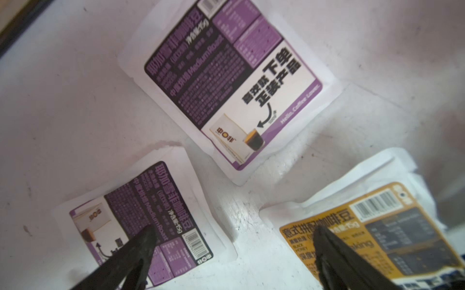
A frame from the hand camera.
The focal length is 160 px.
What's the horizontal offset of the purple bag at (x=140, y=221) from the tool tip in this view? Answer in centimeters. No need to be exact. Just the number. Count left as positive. 7
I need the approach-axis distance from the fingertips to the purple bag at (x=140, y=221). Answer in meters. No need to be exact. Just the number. 0.02
